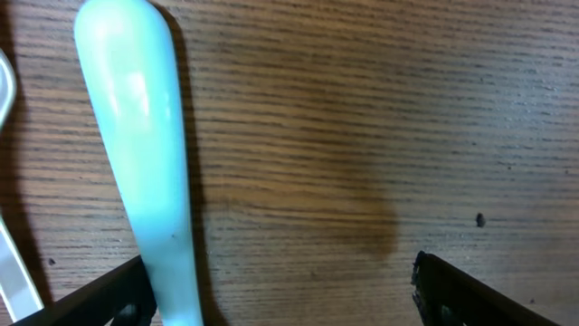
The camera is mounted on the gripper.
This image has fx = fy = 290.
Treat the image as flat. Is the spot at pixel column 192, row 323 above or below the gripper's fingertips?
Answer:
below
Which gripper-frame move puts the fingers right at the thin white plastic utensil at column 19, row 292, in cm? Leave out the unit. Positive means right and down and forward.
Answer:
-8.8, 0.8, -0.4
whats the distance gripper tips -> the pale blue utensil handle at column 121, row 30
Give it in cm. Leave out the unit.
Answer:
7.9
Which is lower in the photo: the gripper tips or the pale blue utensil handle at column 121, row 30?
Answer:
the gripper tips
